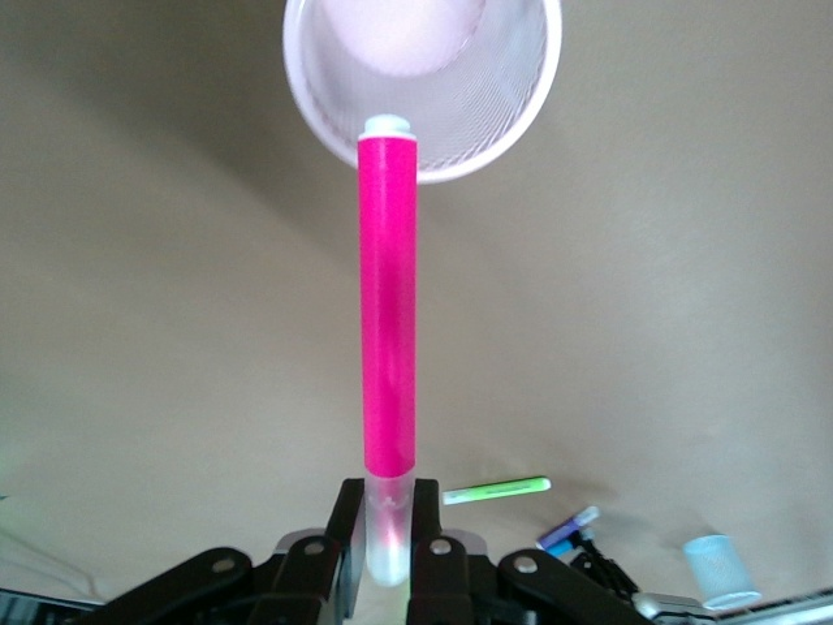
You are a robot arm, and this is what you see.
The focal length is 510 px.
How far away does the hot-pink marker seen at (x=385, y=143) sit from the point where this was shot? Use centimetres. ~11.7 cm.
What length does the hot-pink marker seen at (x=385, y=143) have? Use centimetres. ~13.4 cm.
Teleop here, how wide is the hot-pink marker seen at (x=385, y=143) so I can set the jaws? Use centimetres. ~1.4 cm.
